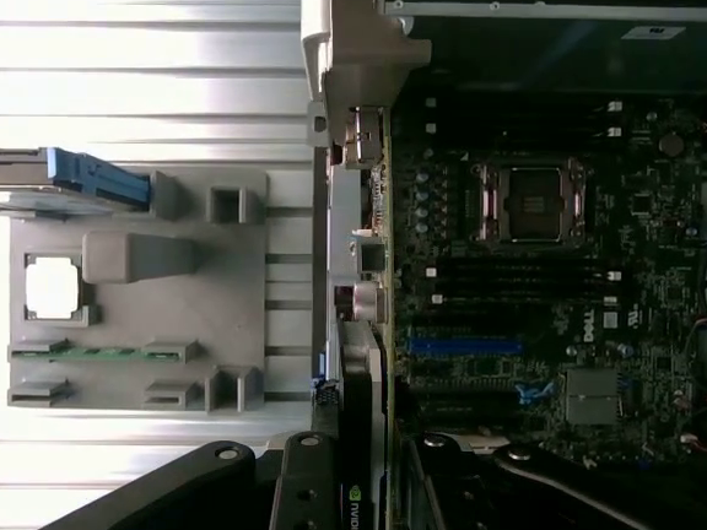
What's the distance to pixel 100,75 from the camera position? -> 405 mm
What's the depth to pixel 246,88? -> 409 mm
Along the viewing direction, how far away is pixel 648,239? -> 404 mm
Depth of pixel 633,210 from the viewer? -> 403 mm
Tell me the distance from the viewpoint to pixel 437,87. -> 384 mm
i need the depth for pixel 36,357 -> 377 mm
